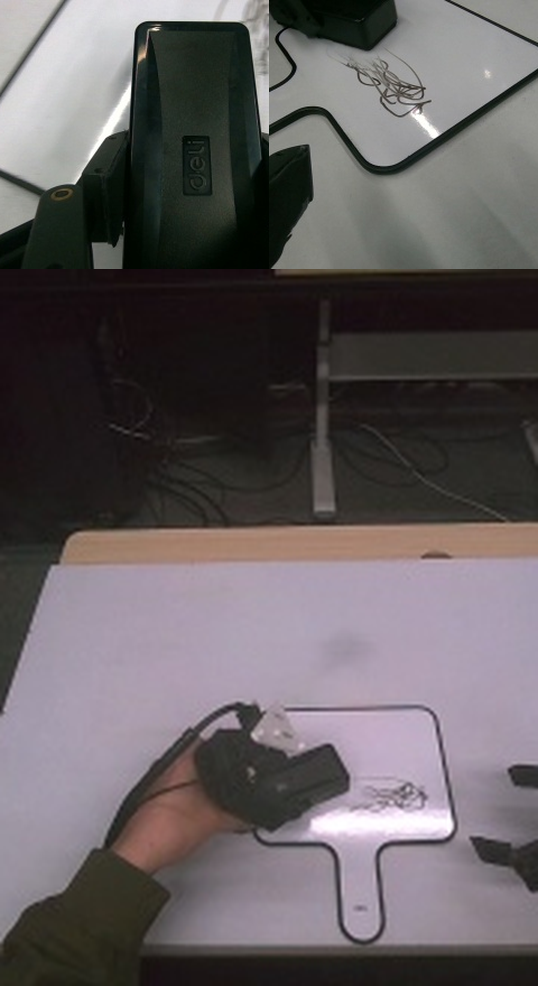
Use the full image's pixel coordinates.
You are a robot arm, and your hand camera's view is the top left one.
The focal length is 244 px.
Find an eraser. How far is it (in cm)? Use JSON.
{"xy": [193, 139], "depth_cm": 8.0}
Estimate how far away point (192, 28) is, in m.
0.092
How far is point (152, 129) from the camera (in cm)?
8.1
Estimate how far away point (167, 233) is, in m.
0.071
